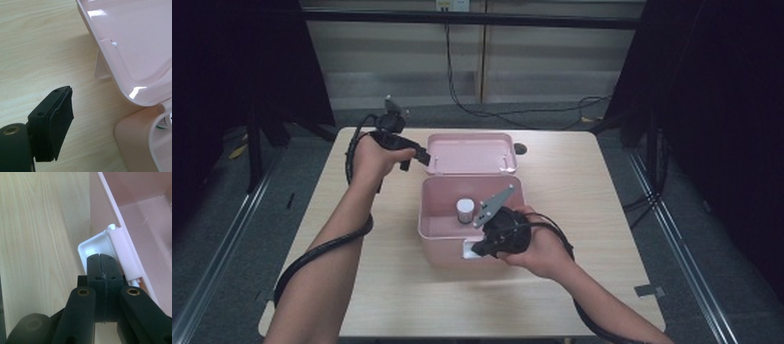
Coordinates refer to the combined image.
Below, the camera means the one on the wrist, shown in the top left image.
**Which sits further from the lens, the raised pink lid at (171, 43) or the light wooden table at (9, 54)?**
the light wooden table

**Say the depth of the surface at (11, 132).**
approximately 6.6 centimetres

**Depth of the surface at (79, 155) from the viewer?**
approximately 23.1 centimetres

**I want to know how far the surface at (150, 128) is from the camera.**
approximately 12.1 centimetres

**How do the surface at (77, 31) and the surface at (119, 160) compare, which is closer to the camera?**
the surface at (119, 160)

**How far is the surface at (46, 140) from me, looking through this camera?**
approximately 7.2 centimetres

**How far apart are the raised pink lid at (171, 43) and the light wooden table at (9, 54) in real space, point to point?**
approximately 23.0 centimetres

